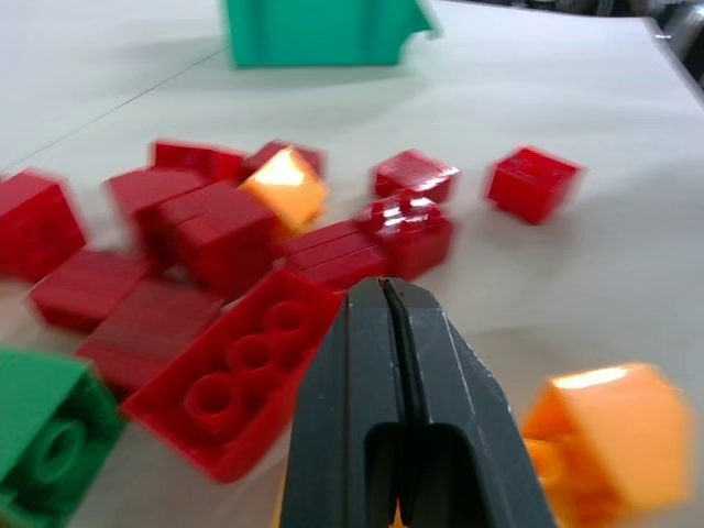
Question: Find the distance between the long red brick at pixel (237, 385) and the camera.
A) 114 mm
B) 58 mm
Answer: A

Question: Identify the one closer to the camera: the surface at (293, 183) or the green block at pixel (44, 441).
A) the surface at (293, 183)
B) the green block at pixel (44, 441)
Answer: B

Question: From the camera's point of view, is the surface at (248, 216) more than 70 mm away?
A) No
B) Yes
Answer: B

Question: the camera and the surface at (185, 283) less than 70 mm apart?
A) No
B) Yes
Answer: A

